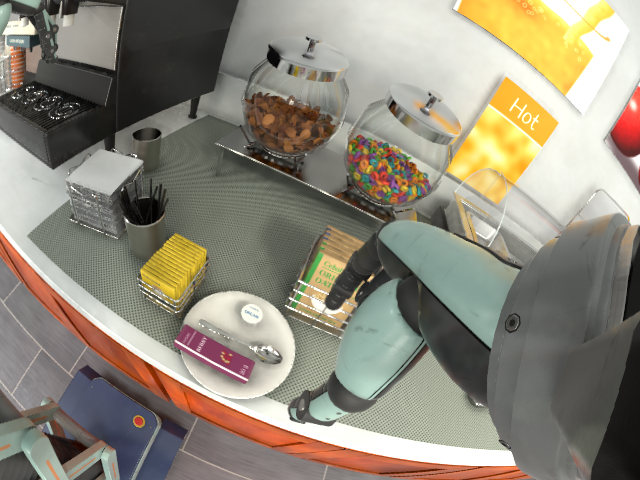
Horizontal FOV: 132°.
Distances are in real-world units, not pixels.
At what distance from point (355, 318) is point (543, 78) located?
37.06 inches

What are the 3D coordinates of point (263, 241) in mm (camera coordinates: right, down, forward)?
(-115, 3, 560)

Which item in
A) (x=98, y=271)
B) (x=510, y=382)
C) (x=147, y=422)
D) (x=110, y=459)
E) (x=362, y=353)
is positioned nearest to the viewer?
(x=510, y=382)

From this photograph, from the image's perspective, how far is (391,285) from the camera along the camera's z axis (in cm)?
9.1

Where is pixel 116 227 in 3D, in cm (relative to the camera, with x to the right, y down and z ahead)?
(-37.7, -2.3, 42.0)

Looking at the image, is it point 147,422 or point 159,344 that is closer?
point 159,344

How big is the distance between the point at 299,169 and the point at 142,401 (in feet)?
3.794

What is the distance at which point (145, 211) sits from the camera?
0.421 metres

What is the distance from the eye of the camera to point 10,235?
0.992 ft

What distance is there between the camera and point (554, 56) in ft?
1.560

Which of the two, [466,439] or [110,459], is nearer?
[466,439]

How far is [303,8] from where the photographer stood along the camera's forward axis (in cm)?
61.5

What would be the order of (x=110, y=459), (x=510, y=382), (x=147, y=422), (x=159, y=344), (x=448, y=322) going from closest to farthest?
(x=510, y=382) < (x=448, y=322) < (x=159, y=344) < (x=110, y=459) < (x=147, y=422)

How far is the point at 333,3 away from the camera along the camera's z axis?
1.937 feet

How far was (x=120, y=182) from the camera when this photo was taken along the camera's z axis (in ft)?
1.283

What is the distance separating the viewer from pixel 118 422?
0.660 meters

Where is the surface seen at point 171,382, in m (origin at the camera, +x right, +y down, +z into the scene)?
(-0.344, 0.330, 0.523)

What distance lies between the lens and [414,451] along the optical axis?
1.162 feet

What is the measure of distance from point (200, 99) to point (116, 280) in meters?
0.751

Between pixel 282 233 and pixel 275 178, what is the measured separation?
20.5cm

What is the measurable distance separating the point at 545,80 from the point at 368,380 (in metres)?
0.957

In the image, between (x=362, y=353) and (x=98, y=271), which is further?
(x=98, y=271)

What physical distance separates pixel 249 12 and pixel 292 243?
73.6 centimetres
